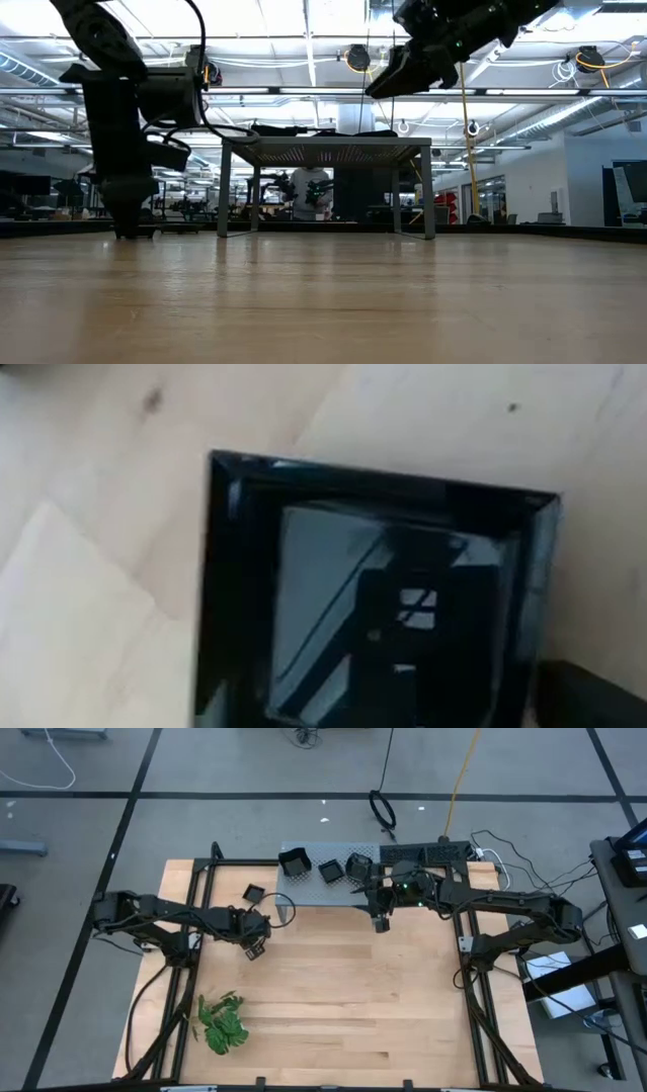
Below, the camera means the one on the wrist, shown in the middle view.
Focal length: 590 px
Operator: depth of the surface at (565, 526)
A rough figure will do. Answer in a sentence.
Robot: The camera is separated from the surface at (565, 526) by 9 centimeters.
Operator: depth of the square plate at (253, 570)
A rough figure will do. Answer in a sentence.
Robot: The camera is separated from the square plate at (253, 570) by 10 centimeters.
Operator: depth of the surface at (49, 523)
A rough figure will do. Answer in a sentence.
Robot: The camera is separated from the surface at (49, 523) by 13 centimeters.
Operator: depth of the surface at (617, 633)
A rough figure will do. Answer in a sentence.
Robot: The camera is separated from the surface at (617, 633) by 9 centimeters.
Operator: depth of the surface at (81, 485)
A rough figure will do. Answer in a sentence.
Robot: The camera is separated from the surface at (81, 485) by 13 centimeters.
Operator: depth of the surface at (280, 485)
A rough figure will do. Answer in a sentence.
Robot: The camera is separated from the surface at (280, 485) by 10 centimeters.
